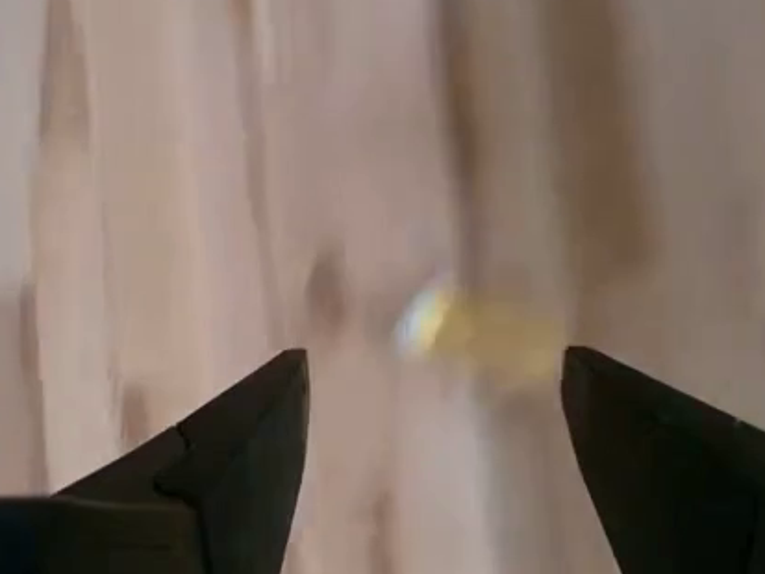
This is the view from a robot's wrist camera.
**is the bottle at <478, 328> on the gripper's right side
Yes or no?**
yes

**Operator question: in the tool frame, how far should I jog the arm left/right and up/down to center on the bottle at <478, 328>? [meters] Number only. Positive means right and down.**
[0.030, 0.067]

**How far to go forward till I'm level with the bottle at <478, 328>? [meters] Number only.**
0.153

